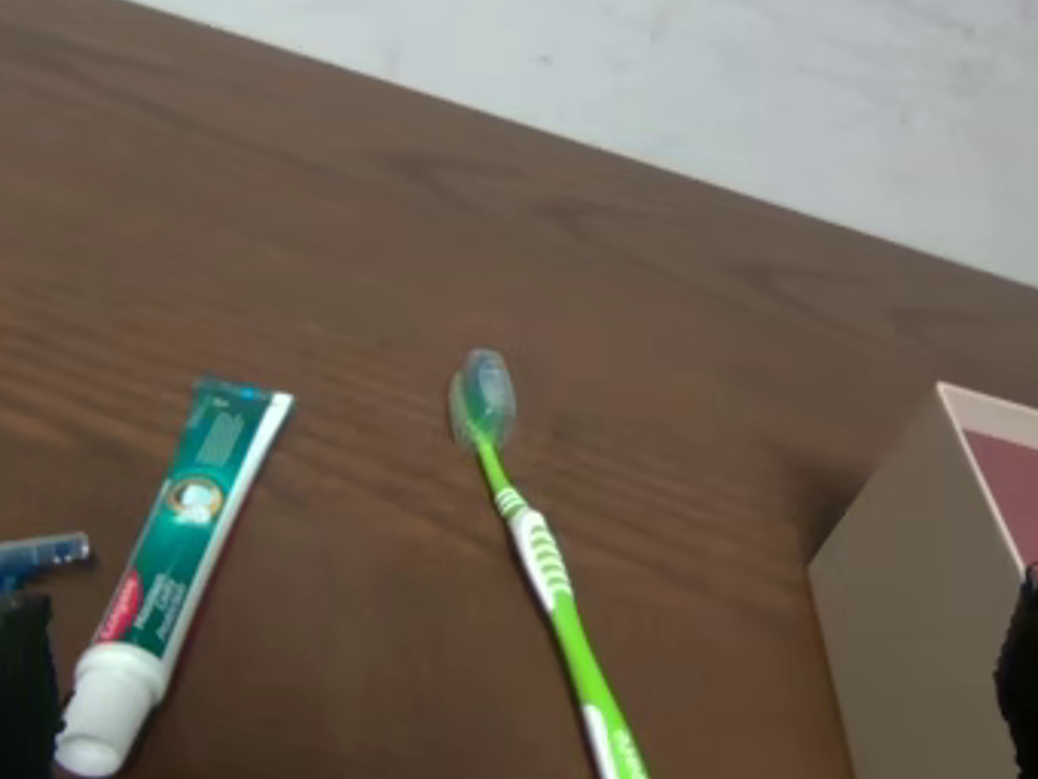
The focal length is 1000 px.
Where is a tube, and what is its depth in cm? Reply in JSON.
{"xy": [236, 420], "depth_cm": 32.5}
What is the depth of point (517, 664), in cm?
29.3
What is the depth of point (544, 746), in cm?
27.3
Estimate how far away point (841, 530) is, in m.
0.35
